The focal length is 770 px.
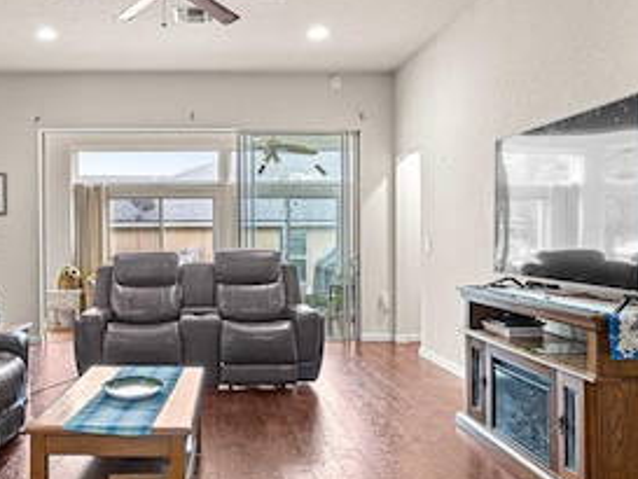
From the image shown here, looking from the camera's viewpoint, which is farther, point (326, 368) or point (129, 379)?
point (326, 368)

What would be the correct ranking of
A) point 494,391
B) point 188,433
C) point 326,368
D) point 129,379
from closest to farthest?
point 188,433, point 129,379, point 494,391, point 326,368

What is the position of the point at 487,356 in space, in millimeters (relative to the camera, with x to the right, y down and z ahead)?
(834, 593, 4110)

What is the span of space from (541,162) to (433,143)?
9.24ft

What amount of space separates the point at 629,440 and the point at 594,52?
194 cm

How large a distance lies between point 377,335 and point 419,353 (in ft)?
3.15

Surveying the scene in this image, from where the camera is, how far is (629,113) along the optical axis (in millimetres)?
3123

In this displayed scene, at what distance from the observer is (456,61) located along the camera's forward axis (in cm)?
604

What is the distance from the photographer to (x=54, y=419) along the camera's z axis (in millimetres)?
2777

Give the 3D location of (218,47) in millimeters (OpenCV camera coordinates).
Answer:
(-889, -1670, 6627)

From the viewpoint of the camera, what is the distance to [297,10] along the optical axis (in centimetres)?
560

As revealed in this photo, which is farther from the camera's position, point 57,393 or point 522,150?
point 57,393

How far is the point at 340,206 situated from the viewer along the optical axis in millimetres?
7978

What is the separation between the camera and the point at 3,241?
740 cm

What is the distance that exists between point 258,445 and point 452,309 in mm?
2659

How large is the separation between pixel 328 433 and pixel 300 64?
416 centimetres

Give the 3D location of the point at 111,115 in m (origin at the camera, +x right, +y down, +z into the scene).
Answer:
(-2.09, -1.24, 7.50)

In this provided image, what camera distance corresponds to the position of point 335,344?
25.3ft

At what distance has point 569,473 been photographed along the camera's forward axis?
321cm

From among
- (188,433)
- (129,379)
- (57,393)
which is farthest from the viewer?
(57,393)

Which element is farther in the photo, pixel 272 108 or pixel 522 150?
pixel 272 108

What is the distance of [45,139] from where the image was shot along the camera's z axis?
24.7 ft

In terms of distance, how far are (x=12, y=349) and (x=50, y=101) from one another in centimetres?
407
